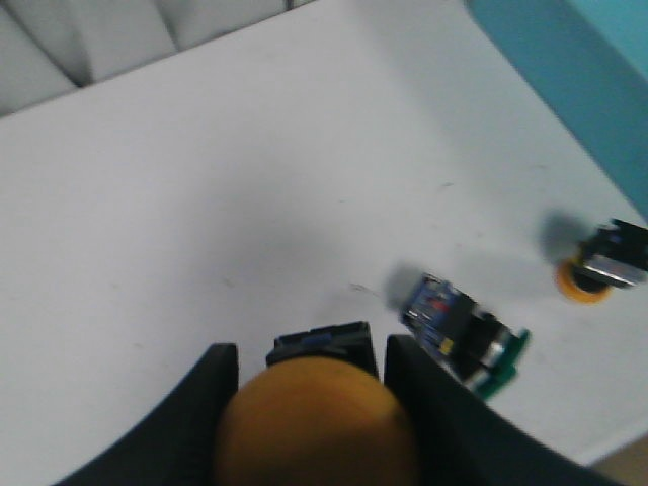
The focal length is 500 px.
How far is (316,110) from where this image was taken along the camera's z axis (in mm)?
458

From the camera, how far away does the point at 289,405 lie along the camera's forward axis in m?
0.082

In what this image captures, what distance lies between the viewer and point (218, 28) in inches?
19.48

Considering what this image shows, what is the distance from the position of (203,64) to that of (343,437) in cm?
45.7

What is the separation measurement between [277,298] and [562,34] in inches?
11.84

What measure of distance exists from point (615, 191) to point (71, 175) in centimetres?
46.2

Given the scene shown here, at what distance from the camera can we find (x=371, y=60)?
1.562ft

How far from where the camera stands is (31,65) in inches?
16.39

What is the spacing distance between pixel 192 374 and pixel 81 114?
441 mm

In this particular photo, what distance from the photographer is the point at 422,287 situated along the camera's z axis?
33.2cm

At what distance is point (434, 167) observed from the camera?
431 mm

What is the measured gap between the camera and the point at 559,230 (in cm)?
40.2

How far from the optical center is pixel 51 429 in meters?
0.358

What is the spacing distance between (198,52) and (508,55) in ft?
0.963

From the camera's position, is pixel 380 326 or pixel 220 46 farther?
pixel 220 46

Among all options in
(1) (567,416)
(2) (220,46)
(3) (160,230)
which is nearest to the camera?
(1) (567,416)

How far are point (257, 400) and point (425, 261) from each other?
0.328 meters

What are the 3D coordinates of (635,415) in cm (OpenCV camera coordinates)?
(21.5, 13.5, 34.5)

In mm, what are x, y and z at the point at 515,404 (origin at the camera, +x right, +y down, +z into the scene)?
(134, 129, 351)

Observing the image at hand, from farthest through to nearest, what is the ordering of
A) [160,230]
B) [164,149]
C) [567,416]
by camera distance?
1. [164,149]
2. [160,230]
3. [567,416]

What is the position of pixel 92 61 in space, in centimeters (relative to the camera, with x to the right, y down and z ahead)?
(-20.9, -14.4, 45.2)

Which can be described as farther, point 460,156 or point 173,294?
point 460,156

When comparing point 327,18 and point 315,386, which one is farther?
point 327,18
